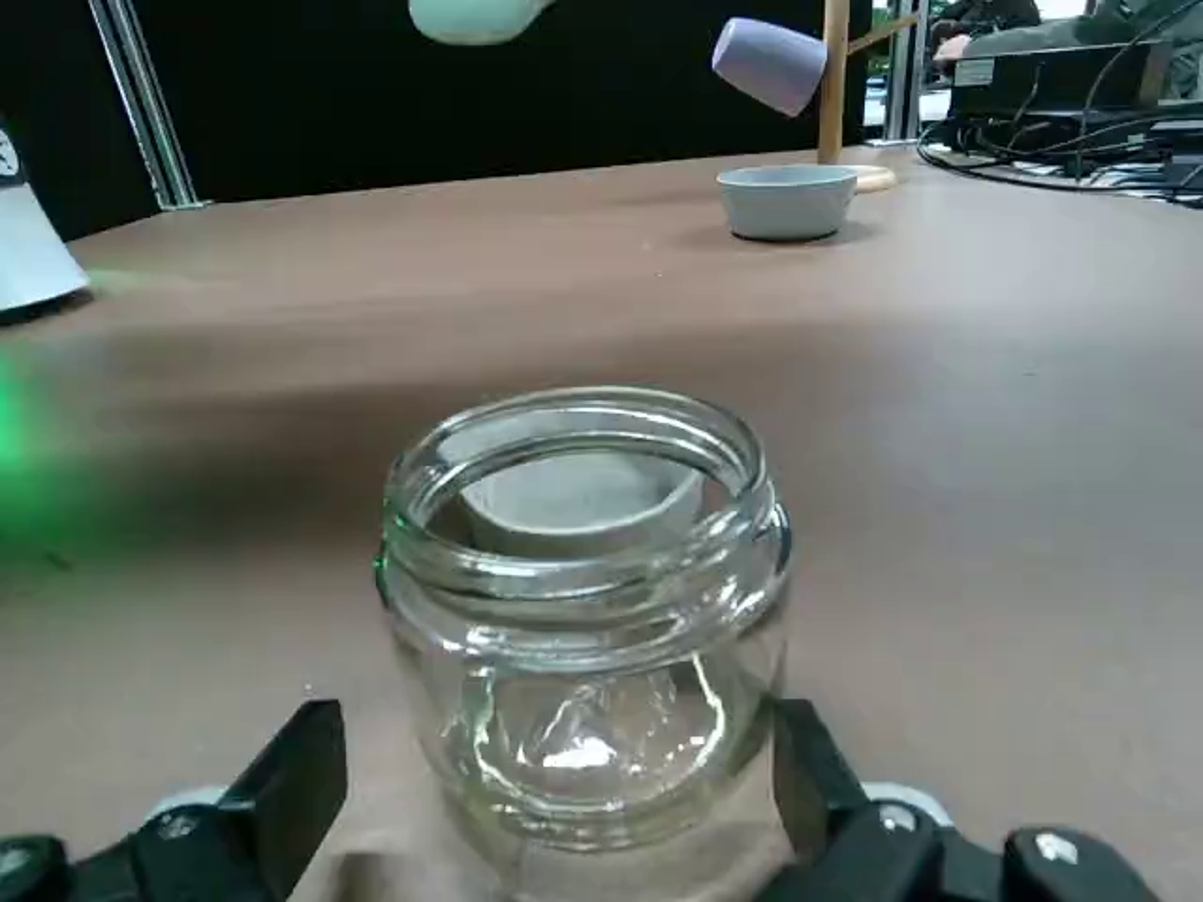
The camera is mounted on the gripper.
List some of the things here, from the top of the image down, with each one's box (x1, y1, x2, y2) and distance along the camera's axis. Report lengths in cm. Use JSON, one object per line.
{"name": "wooden mug tree", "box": [818, 0, 919, 163], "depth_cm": 81.6}
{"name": "white mug", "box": [712, 17, 827, 117], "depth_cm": 75.1}
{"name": "white bowl", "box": [718, 163, 857, 241], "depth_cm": 57.7}
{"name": "clear glass jar", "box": [376, 387, 791, 849], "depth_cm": 15.8}
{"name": "white bowl", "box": [462, 453, 703, 558], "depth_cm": 19.7}

